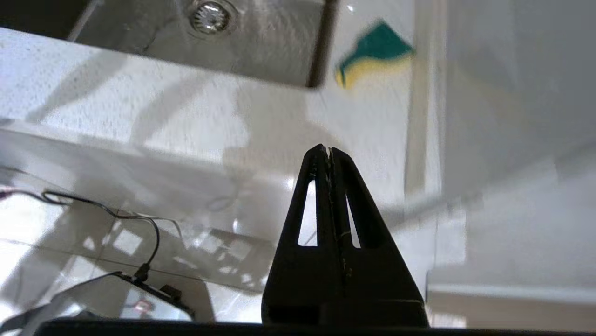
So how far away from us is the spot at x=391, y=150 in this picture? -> The spot at x=391, y=150 sits about 31.1 cm away.
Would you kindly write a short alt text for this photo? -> A black gripper points toward a pale countertop with a metal sink and a green and yellow sponge.
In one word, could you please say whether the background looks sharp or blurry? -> Blurry
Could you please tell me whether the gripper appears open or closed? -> The gripper appears closed, with its finger tips together.
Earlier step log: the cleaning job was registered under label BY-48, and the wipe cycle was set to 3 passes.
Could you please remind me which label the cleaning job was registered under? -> The cleaning job was registered under label BY-48.
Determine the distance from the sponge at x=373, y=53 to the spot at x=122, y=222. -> Around 107.2 cm, point to point.
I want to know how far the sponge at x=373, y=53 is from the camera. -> 35.1 cm.
